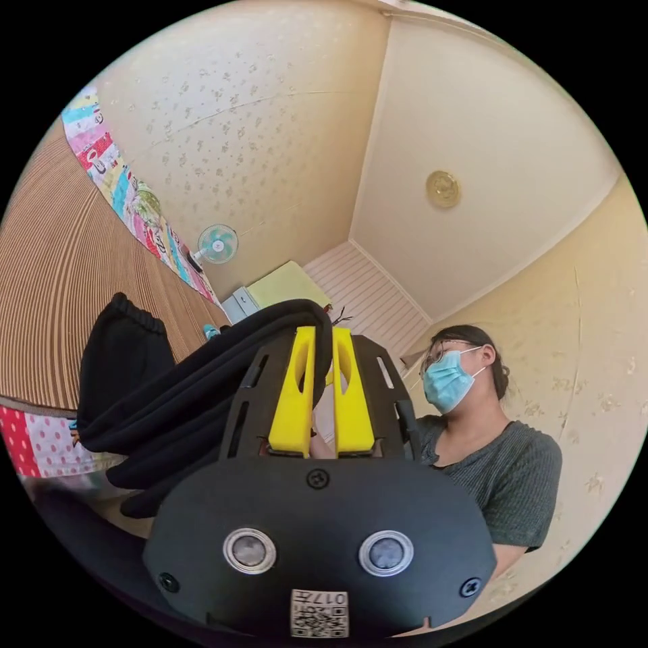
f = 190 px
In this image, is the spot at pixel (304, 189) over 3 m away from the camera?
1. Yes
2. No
2
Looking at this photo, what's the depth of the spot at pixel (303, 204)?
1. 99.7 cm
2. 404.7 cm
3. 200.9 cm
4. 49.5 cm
3
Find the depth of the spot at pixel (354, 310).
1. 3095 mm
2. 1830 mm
1
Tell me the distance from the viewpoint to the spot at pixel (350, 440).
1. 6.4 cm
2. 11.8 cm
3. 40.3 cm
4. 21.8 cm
1
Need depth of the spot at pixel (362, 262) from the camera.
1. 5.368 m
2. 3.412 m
2
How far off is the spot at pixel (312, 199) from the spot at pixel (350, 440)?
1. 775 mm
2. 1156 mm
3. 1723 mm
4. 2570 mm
4
